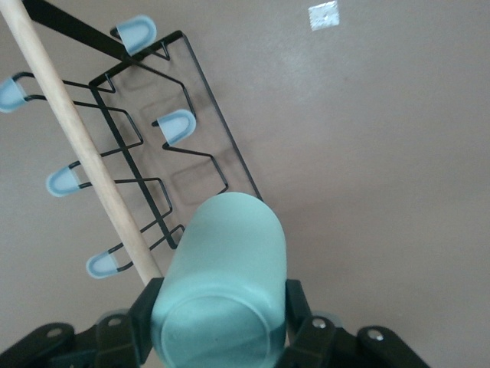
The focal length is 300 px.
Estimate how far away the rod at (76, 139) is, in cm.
17.1
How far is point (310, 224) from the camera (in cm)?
35.7
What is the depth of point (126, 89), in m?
0.36
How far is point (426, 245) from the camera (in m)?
0.34
